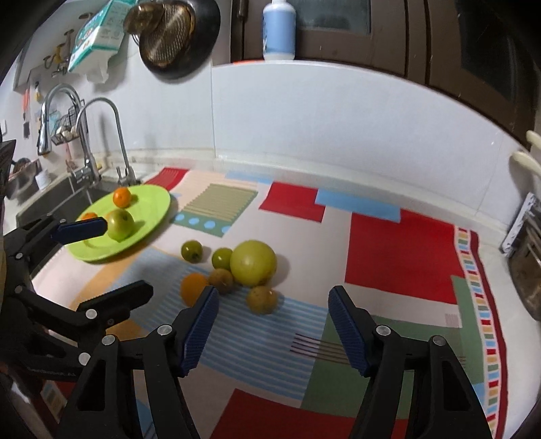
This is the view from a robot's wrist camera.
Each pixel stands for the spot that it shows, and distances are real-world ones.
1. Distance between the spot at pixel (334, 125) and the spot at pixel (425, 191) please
approx. 21.1 centimetres
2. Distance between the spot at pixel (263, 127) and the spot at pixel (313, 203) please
approx. 17.3 centimetres
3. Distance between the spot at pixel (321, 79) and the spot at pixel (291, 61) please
approx. 6.2 centimetres
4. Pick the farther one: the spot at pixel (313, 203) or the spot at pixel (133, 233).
the spot at pixel (313, 203)
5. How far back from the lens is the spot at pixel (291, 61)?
approx. 26.6 centimetres
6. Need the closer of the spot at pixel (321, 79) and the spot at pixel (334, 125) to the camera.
the spot at pixel (321, 79)
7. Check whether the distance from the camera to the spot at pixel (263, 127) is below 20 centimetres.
no
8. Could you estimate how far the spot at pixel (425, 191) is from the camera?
approx. 31.4 centimetres
